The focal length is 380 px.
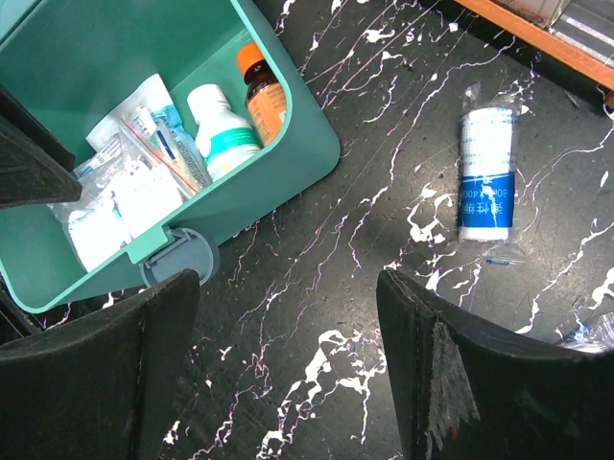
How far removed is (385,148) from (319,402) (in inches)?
8.15

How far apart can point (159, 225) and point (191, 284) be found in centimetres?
7.2

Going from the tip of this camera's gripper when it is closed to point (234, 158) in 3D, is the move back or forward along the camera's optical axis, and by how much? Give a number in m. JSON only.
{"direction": "forward", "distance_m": 0.120}

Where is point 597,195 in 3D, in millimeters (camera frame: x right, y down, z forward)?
(186, -25, 239)

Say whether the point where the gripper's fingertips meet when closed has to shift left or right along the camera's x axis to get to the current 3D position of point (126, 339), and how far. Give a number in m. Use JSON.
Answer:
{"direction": "left", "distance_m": 0.033}

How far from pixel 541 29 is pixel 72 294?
1.076 ft

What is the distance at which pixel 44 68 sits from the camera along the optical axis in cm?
25.8

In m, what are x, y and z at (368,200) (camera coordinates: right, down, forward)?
(0.046, -0.025, 0.286)

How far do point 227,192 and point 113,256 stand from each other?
0.072 m

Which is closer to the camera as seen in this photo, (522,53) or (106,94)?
(522,53)

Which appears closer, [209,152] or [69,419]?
[69,419]

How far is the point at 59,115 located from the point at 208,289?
0.614ft

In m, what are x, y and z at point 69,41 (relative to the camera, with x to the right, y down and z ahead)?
(-0.159, -0.128, 0.249)

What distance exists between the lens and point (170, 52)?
0.986 feet

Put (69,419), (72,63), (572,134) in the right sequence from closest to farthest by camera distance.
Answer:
1. (69,419)
2. (572,134)
3. (72,63)

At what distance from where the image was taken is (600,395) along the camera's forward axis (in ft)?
0.146

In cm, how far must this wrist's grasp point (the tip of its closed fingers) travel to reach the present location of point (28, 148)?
15.1

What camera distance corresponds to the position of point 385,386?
286 mm

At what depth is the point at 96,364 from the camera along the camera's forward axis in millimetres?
73

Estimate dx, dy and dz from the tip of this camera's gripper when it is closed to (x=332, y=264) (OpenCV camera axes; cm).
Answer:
(2.7, 0.7, 14.7)

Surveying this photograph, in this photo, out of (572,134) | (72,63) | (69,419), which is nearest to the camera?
(69,419)

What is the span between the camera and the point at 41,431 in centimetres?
6.1

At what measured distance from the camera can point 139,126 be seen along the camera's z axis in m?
0.299

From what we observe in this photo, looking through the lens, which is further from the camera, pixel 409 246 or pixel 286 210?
pixel 286 210

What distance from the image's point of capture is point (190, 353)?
34.1 centimetres

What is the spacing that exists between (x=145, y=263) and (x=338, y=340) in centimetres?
15.7

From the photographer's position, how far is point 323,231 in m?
0.298
